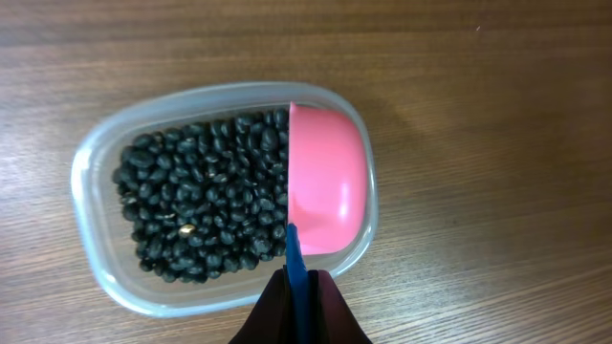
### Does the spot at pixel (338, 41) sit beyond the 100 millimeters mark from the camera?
Yes

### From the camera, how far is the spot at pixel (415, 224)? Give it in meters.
Around 0.277 meters

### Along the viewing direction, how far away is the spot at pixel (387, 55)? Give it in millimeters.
Around 254 millimeters

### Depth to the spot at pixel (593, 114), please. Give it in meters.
Around 0.302 meters

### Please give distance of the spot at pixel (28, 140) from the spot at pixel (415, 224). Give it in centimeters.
Around 30.4 centimeters

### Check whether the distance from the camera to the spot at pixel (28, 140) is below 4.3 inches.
No

